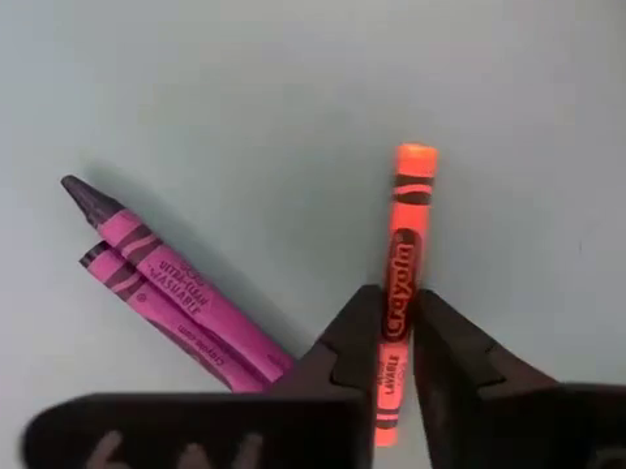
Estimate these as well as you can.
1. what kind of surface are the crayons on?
a plain, pale grey surface
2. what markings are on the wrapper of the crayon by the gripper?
it has black bands and a black oval with the crayola name in it.
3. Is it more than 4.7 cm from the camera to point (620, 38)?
yes
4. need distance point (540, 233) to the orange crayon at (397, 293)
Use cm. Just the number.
4
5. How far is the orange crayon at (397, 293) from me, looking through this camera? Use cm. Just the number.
10
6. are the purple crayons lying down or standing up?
they're lying flat, side by side.
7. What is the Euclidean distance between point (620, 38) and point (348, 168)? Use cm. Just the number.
7
